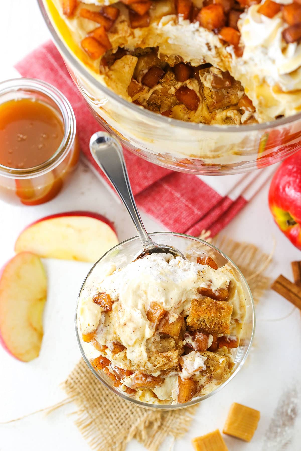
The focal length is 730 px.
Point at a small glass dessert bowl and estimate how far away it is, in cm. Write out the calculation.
Location: (166, 325)
Opposite edges: (76, 329), (254, 313)
Size in the image = sqrt((254 - 76)^2 + (329 - 313)^2) = 179 px
Actual size ≈ 11.2 cm
Depth = focal length * actual size / size in the image = 730 * 11.2 / 179 = 45.7 cm
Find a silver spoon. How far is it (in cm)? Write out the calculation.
Location: (123, 187)
Opposite edges: (96, 132), (157, 252)
Size in the image = sqrt((157 - 96)^2 + (252 - 132)^2) = 135 px
Actual size ≈ 8.2 cm
Depth = focal length * actual size / size in the image = 730 * 8.2 / 135 = 44.3 cm
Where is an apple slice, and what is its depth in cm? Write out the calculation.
Location: (68, 236)
Opposite edges: (17, 239), (116, 235)
Size in the image = sqrt((116 - 17)^2 + (239 - 235)^2) = 99 px
Actual size ≈ 7.3 cm
Depth = focal length * actual size / size in the image = 730 * 7.3 / 99 = 53.8 cm
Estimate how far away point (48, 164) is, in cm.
50.8
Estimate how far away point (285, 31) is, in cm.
37.0
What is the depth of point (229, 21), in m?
0.380
